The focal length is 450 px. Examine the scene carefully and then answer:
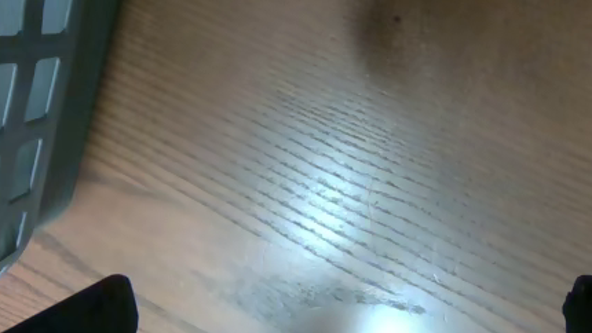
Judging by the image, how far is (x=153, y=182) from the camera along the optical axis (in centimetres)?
24.7

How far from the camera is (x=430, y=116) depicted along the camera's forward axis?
197 mm

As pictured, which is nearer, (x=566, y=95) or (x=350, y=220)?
(x=566, y=95)

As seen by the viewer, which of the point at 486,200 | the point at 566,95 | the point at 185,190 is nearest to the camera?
the point at 566,95

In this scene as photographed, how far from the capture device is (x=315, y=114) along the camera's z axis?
8.34 inches

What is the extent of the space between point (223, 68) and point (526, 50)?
13.8 centimetres

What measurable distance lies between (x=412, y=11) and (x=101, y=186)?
7.36 inches

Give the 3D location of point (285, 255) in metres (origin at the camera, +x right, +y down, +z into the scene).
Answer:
(-0.005, 0.046, 0.236)

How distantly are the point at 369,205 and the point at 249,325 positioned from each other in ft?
0.325

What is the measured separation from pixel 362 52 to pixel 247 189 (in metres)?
0.090

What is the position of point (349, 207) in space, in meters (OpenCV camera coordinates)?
(0.027, 0.020, 0.220)

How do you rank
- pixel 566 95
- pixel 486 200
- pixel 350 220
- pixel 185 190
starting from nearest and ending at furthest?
pixel 566 95 < pixel 486 200 < pixel 350 220 < pixel 185 190

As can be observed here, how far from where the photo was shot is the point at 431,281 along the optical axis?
218 millimetres

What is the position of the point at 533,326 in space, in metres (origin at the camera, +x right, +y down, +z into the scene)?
(0.116, 0.079, 0.209)

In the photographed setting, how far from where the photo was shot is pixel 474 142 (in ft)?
0.639

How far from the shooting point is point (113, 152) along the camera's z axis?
0.248 metres

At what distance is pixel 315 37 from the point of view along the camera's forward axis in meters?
0.202

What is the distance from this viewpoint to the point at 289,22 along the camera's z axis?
0.669ft

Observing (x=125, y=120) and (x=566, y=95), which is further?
(x=125, y=120)

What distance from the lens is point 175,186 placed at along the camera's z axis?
9.58 inches

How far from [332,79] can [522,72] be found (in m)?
0.084

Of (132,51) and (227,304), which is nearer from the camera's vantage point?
(132,51)

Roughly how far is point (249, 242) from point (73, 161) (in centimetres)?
10.0
